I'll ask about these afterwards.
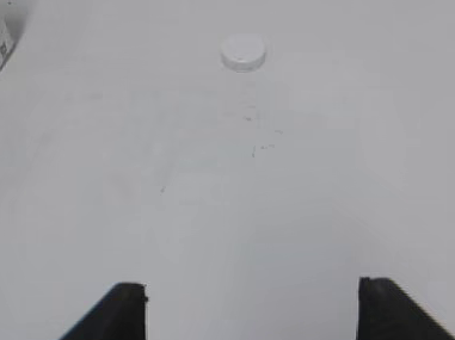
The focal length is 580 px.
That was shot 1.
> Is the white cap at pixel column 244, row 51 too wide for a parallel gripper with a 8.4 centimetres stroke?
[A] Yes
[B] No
B
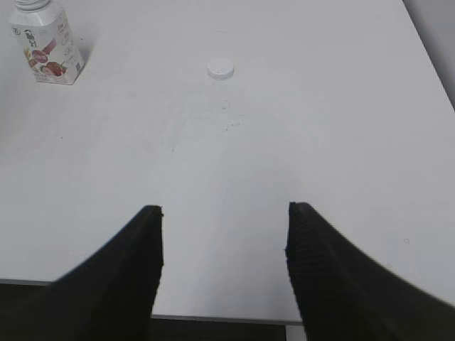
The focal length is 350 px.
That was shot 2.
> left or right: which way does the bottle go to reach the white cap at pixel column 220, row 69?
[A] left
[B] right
B
